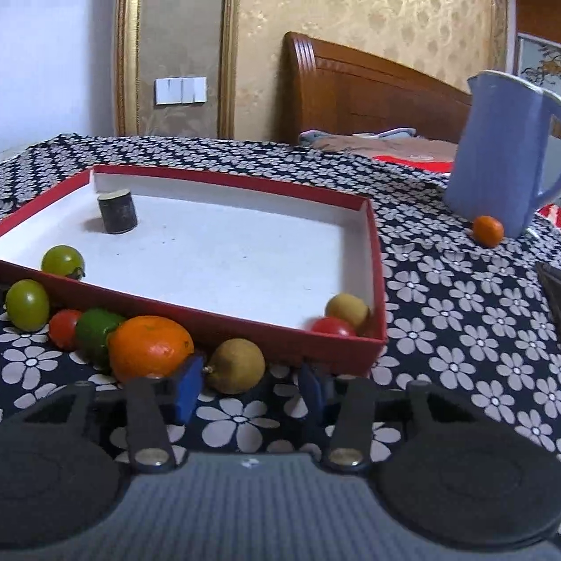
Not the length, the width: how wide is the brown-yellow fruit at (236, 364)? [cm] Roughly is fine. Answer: 3 cm
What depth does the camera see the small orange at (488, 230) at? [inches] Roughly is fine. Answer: 13 in
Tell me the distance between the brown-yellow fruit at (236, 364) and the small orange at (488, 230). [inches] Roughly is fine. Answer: 14 in
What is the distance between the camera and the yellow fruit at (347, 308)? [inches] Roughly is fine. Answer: 7 in
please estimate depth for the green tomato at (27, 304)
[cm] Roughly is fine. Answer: 18 cm
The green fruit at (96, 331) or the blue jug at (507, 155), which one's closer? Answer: the green fruit
